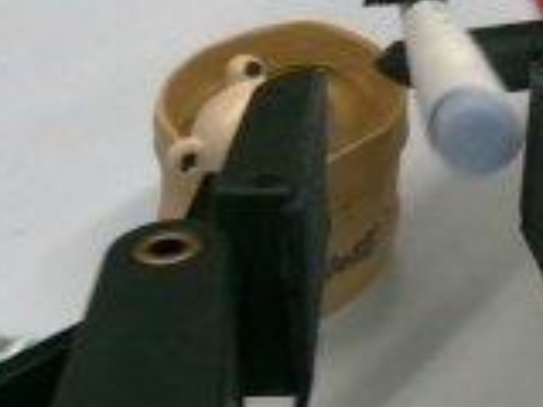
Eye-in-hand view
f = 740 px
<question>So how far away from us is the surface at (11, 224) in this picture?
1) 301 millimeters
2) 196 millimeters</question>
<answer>1</answer>
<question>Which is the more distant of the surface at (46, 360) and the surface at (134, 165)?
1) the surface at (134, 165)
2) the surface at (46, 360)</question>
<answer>1</answer>
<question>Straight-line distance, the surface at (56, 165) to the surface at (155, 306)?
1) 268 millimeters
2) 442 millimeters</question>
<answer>1</answer>
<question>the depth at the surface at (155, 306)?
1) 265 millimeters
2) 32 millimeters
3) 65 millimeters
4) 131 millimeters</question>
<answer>3</answer>
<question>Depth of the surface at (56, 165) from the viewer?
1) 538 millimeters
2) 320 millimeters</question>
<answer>2</answer>
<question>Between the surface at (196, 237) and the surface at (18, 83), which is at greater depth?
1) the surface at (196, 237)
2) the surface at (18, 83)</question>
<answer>2</answer>
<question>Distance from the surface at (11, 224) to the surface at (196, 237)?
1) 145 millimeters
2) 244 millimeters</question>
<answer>2</answer>
